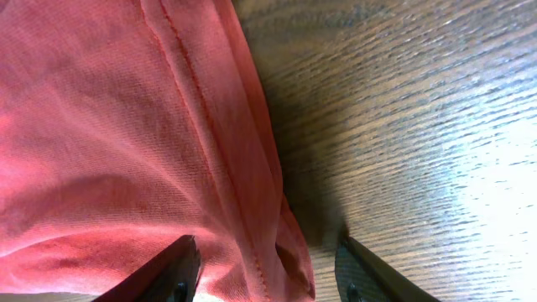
**Question:** Should the end effector go left or right so it's aligned with the red fabric @ column 140, row 164?
**Answer:** Left

